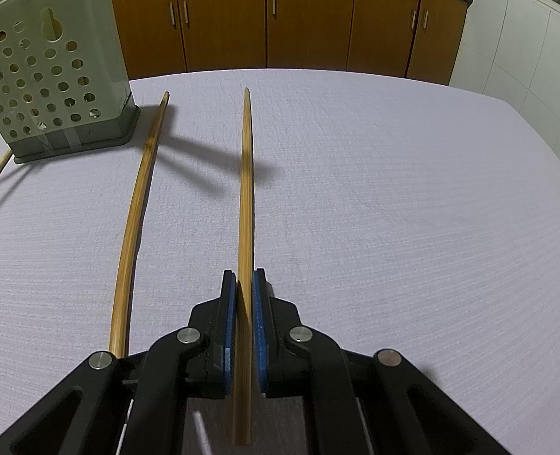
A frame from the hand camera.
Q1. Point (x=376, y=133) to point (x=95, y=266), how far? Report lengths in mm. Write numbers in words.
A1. Two hundred twenty-nine millimetres

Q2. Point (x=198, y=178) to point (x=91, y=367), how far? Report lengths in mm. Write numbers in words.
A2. One hundred forty-one millimetres

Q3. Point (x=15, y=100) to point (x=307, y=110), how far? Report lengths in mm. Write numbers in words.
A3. Two hundred fifty-four millimetres

